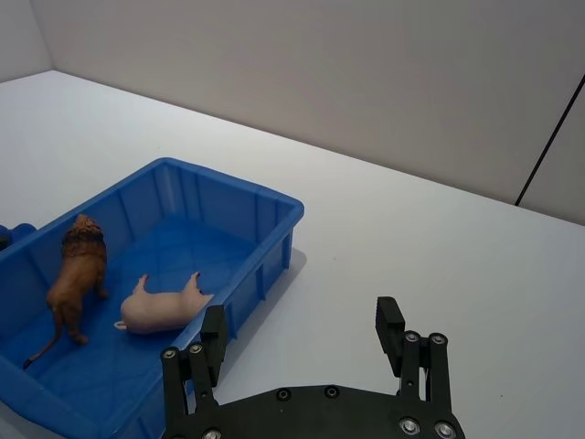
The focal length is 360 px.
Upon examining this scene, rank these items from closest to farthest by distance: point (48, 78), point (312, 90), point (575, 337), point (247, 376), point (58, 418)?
point (58, 418) < point (247, 376) < point (575, 337) < point (312, 90) < point (48, 78)

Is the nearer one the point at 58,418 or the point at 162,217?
the point at 58,418

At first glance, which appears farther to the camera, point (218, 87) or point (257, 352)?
point (218, 87)

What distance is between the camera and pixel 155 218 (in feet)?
1.32

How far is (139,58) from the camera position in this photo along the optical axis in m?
0.68

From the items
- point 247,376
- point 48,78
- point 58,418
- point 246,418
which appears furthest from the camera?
point 48,78

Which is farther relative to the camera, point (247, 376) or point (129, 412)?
point (247, 376)

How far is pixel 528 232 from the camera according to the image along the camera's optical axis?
0.43m

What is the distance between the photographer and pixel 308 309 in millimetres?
334

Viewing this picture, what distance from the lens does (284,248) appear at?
0.34 m

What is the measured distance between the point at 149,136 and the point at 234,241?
298 mm

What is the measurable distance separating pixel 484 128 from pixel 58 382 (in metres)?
0.51

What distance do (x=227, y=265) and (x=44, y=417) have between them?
7.83 inches

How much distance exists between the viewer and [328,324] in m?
0.32

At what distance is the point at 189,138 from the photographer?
1.910ft

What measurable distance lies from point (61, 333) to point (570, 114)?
0.56 m

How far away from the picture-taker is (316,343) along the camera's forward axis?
30.8cm

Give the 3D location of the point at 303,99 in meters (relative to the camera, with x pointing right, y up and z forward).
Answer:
(0.021, 0.186, 0.553)

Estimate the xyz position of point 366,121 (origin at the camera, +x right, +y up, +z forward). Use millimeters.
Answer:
(110, 144, 523)

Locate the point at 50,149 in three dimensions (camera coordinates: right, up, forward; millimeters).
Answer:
(-363, 107, 540)

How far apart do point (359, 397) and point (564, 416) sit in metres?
0.26

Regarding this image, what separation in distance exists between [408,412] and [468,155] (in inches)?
17.66

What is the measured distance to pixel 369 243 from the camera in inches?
16.00
